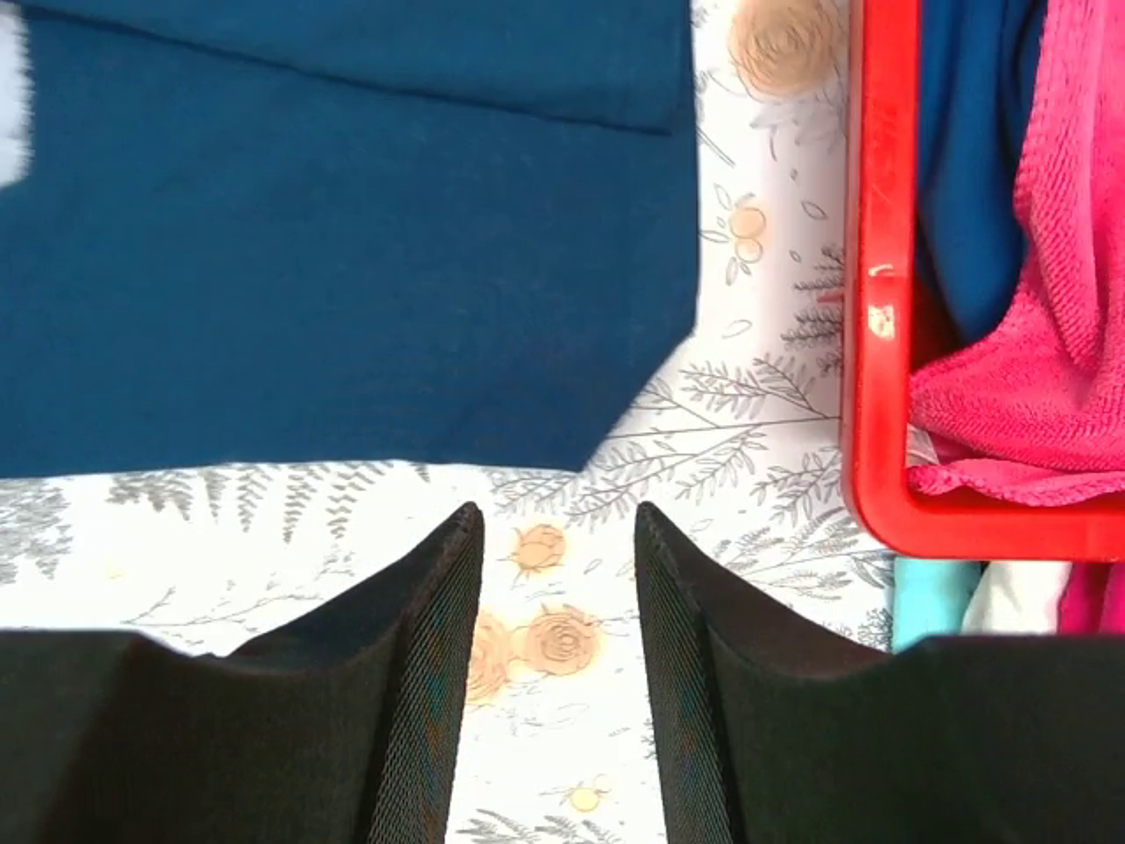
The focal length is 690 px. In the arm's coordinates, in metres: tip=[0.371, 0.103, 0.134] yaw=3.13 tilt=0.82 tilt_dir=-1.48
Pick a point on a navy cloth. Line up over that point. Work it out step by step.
Navy cloth: pixel (326, 229)
Spot straight below the gripper: (594, 462)
Offset right in the picture ≈ -0.104 m
Offset up in the picture ≈ 0.090 m
Picture right, in the arm's axes = (cos(yaw), sin(yaw)) = (cos(3.13), sin(3.13)) = (-1.000, 0.012)
Picture up, in the arm's axes = (-sin(yaw), cos(yaw)) = (-0.012, -1.000)
Move = offset right × picture right + offset up × picture up = -0.104 × (-1.000, 0.012) + 0.090 × (-0.012, -1.000) = (0.103, -0.091) m
Target = tip + move = (0.371, 0.103) + (0.103, -0.091) = (0.474, 0.012) m
Length of the move = √(0.103² + (-0.091)²) = 0.137 m
Lined up to begin with (within 0.02 m)? 0.137 ≥ 0.02, so no
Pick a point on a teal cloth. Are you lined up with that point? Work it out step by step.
Teal cloth: pixel (932, 588)
Spot straight below the gripper: (594, 462)
Offset right in the picture ≈ 0.124 m
Offset up in the picture ≈ -0.043 m
Picture right, in the arm's axes = (cos(yaw), sin(yaw)) = (cos(3.13), sin(3.13)) = (-1.000, 0.012)
Picture up, in the arm's axes = (-sin(yaw), cos(yaw)) = (-0.012, -1.000)
Move = offset right × picture right + offset up × picture up = 0.124 × (-1.000, 0.012) + (-0.043) × (-0.012, -1.000) = (-0.123, 0.044) m
Target = tip + move = (0.371, 0.103) + (-0.123, 0.044) = (0.248, 0.147) m
Length of the move = √((-0.123)² + 0.044²) = 0.131 m
Lined up (within 0.02 m)? 0.131 ≥ 0.02, so no
